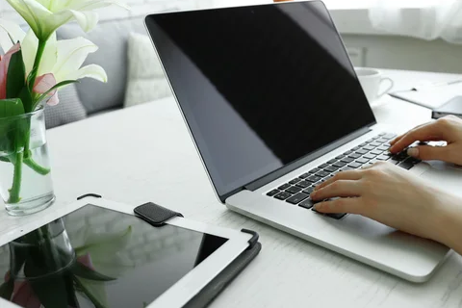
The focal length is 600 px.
What would a ruler say the laptop is, lengthwise (inches)? Reply in plain English.
Roughly 17.9in at its longest.
For my depth test, please say which of the white mug and the laptop is the farther object. Reply in plain English.
The white mug.
